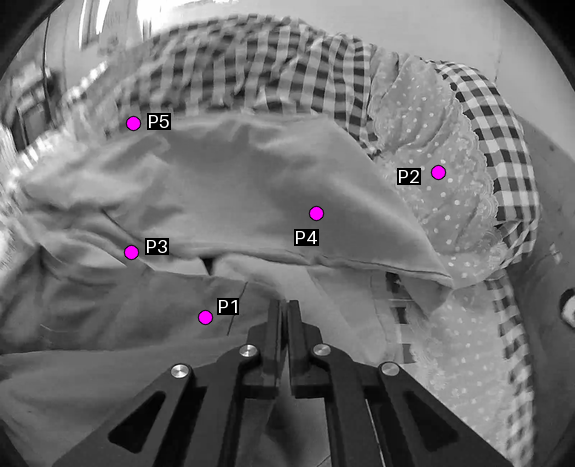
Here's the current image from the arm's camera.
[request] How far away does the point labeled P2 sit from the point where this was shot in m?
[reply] 0.295 m
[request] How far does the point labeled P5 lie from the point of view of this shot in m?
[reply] 0.301 m
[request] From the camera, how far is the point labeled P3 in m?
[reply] 0.215 m
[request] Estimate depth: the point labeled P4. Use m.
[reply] 0.254 m
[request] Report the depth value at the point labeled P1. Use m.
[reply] 0.164 m
